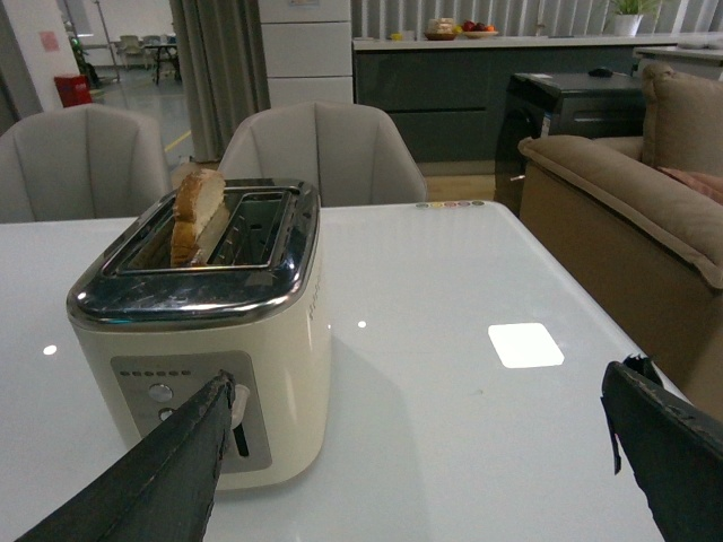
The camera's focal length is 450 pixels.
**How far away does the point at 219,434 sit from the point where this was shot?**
9 centimetres

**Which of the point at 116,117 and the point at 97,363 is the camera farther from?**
the point at 116,117

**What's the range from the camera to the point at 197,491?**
8 centimetres

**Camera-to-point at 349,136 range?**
104 centimetres

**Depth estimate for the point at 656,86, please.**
156 centimetres

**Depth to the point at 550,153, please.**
158 centimetres

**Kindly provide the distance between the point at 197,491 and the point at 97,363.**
22 centimetres

